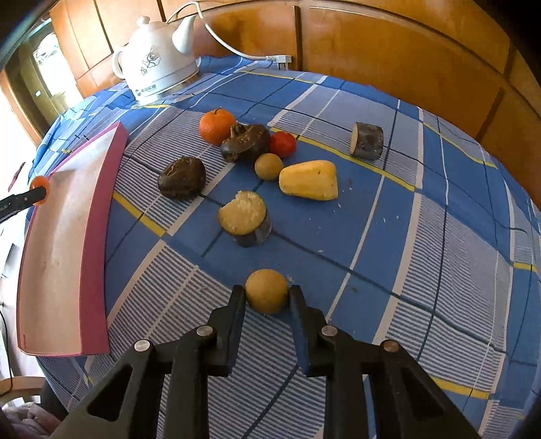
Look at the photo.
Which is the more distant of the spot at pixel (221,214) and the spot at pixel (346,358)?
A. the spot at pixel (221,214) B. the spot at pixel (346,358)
A
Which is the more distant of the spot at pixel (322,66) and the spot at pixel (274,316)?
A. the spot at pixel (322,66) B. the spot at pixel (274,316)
A
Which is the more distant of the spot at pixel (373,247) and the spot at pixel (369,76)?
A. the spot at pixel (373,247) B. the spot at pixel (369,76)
B
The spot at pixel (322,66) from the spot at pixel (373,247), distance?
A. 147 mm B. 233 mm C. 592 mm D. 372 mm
D
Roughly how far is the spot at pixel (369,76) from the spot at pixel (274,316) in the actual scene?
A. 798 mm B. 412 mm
B
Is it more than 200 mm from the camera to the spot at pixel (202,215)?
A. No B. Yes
A
